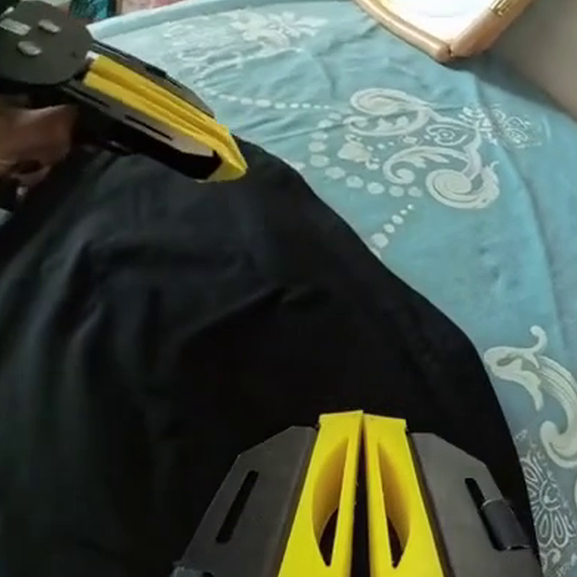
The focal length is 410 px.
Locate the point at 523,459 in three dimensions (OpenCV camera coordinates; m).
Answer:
(0.209, 0.142, 0.304)

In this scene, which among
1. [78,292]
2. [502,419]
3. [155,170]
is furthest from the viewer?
[155,170]

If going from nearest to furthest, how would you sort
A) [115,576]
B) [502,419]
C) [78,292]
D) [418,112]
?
[115,576] → [502,419] → [78,292] → [418,112]

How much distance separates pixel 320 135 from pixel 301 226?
0.194m

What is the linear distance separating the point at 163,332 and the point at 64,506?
16.5 centimetres

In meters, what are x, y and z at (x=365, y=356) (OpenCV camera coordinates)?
(0.065, 0.056, 0.346)

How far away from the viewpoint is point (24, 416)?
0.311 metres

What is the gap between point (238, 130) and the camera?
22.18 inches

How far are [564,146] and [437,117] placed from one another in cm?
23.2

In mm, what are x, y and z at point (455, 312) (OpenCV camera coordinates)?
(165, 18, 396)

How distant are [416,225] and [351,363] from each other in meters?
0.207

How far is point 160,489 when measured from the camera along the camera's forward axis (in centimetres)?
27.9

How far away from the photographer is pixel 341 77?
26.54 inches

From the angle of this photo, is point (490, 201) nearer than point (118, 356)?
No

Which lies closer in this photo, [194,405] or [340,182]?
[194,405]

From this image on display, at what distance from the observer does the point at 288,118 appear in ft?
1.922

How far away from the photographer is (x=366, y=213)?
0.474m

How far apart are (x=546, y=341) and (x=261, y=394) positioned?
0.974ft

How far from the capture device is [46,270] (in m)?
0.403

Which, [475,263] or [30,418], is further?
[475,263]

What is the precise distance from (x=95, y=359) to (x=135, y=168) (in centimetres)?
24.4

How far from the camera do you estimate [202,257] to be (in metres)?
0.411

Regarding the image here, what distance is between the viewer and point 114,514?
10.44 inches
